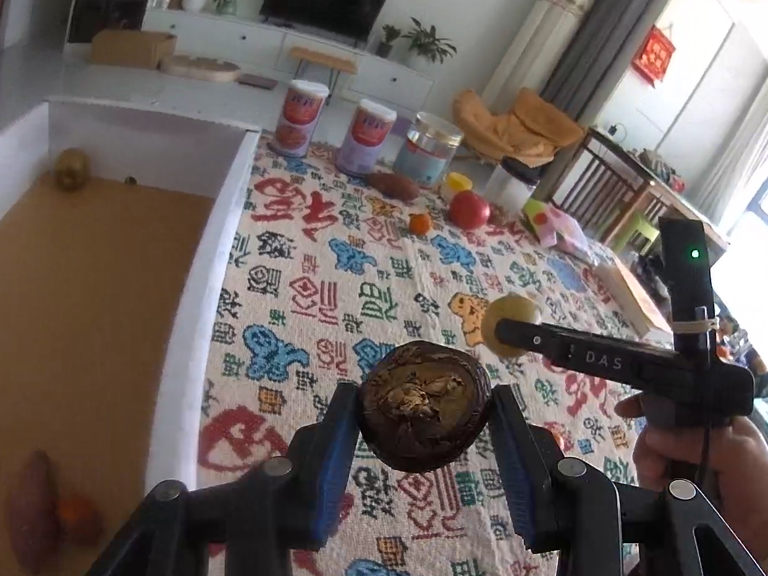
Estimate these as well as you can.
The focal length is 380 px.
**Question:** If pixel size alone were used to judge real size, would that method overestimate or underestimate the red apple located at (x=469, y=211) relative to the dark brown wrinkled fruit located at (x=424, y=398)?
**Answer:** underestimate

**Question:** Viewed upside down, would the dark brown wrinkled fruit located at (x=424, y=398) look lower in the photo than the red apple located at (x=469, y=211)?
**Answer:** no

